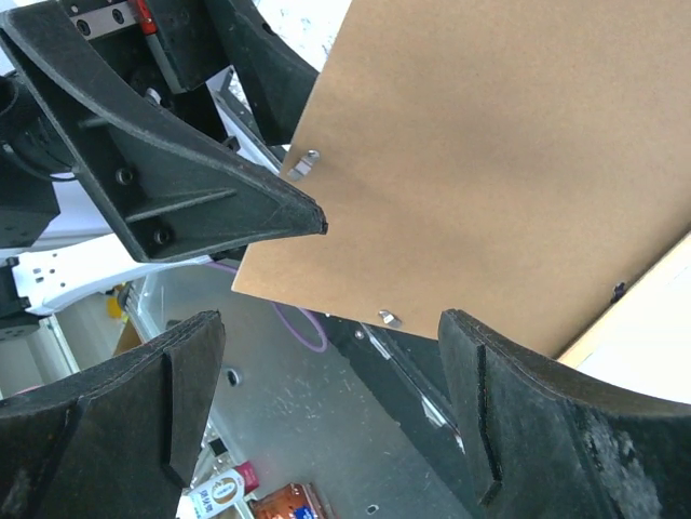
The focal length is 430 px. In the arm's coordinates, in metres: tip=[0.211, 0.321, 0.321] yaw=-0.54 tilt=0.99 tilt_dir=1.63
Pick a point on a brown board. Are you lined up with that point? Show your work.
Brown board: at (500, 177)
Going straight down, the gripper lands at: (516, 265)
Error right in the picture ≈ 0.007 m, ignoring height (the point only appears left of the landing spot because of the viewpoint)
Error up in the picture ≈ 0.057 m
Picture right, in the arm's axes = (cos(yaw), sin(yaw)) = (cos(-0.54), sin(-0.54)) = (0.858, -0.514)
Picture up, in the arm's axes = (-sin(yaw), cos(yaw)) = (0.514, 0.858)
Move = error right * picture right + error up * picture up = 0.007 * (0.858, -0.514) + 0.057 * (0.514, 0.858) = (0.035, 0.045) m
New position = tip + move = (0.211, 0.321) + (0.035, 0.045) = (0.246, 0.366) m
Distance to move = sqrt(0.035^2 + 0.045^2) = 0.057 m
Lined up (within 0.02 m)? 0.057 >= 0.02, so no
